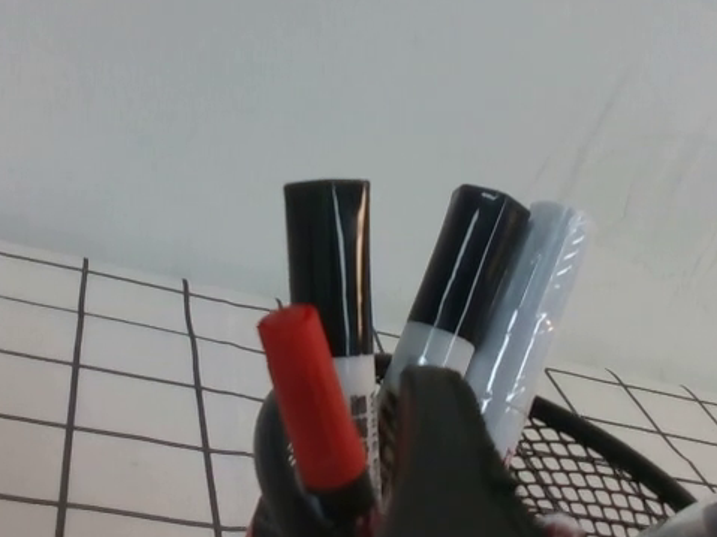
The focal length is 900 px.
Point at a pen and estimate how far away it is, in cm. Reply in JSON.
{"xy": [511, 356], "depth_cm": 18.1}
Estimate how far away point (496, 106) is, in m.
0.436
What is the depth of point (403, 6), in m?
0.411
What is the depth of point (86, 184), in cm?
42.3
